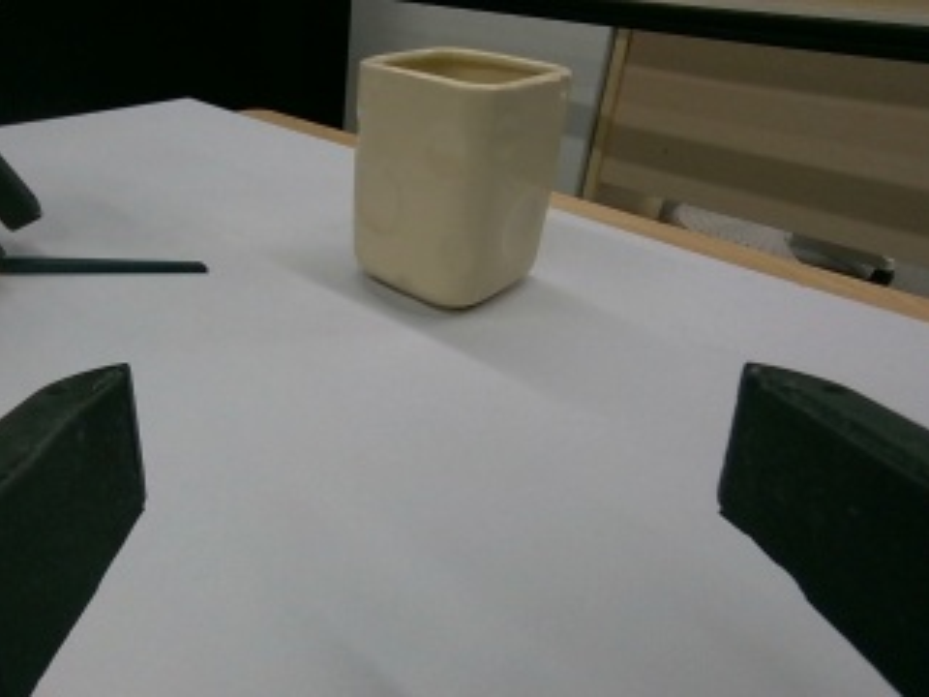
How wide does the hand have to open to take the cup?
=> 9.6 centimetres
